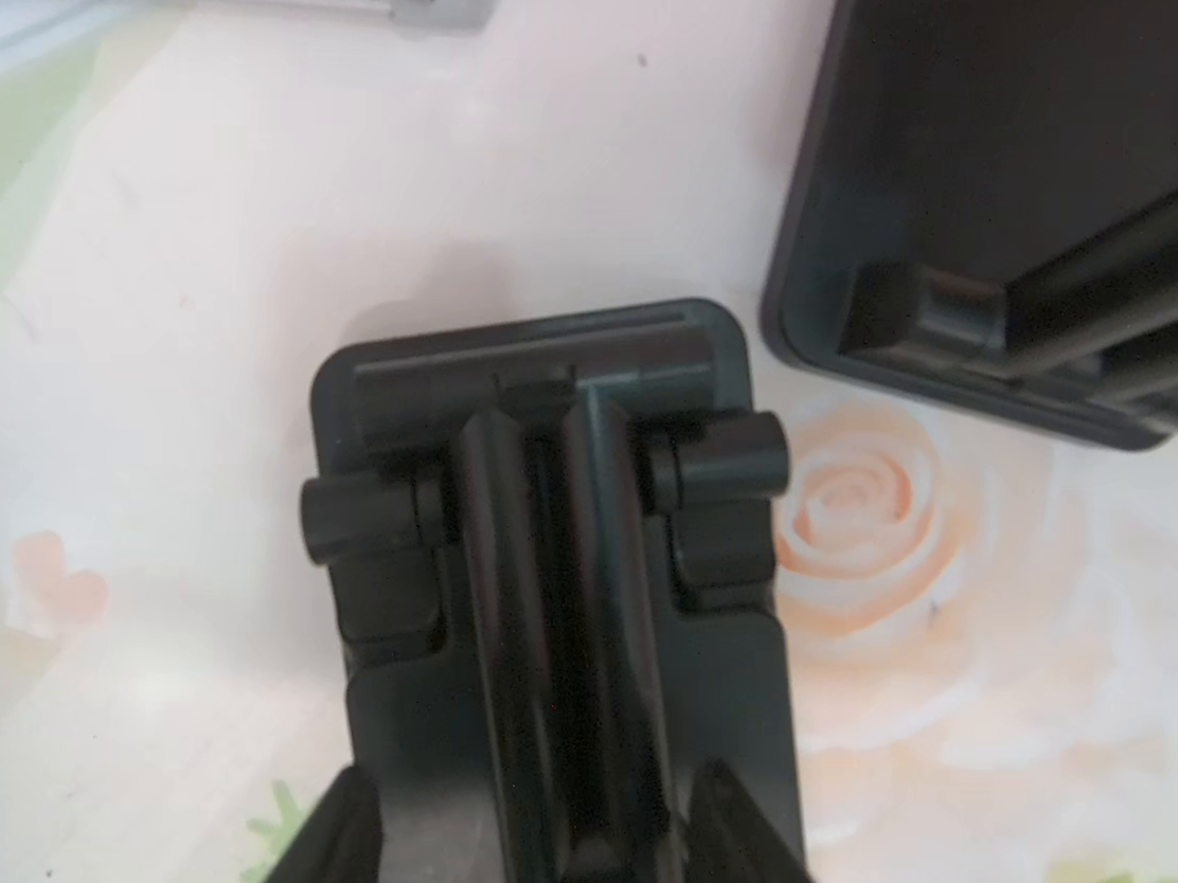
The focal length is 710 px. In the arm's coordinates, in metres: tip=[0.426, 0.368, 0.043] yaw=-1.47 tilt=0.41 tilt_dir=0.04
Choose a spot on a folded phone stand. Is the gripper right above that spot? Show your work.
Folded phone stand: at (558, 654)
Spot straight below the gripper: (538, 788)
Gap right in the image ≈ 0.002 m
Gap up in the image ≈ 0.018 m
Image right, in the arm's axes = (cos(yaw), sin(yaw)) = (cos(-1.47), sin(-1.47)) = (0.101, -0.995)
Image up, in the arm's axes = (-sin(yaw), cos(yaw)) = (0.995, 0.101)
Move = gap right × image right + gap up × image up = 0.002 × (0.101, -0.995) + 0.018 × (0.995, 0.101) = (0.018, 0.000) m
New position = tip + move = (0.426, 0.368) + (0.018, 0.000) = (0.444, 0.368) m
Distance to move = √(0.018² + 0.000²) = 0.018 m
Lined up (within 0.02 m)? 0.018 < 0.02, so yes
